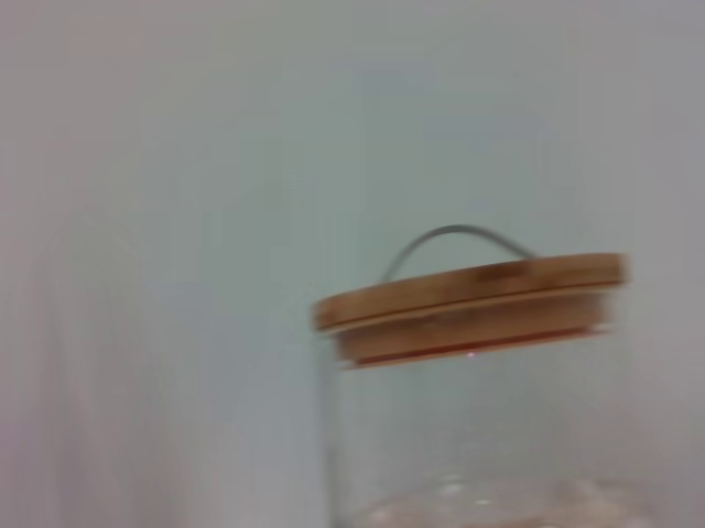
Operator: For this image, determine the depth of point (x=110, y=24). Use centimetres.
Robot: 42.8cm.
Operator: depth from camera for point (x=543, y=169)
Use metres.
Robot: 0.365m.
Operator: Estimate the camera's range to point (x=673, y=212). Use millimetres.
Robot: 353mm.
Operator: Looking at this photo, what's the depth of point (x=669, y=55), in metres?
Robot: 0.368m.
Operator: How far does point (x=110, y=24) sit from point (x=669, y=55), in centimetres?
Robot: 33.5cm.
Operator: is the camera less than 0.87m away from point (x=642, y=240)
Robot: Yes.
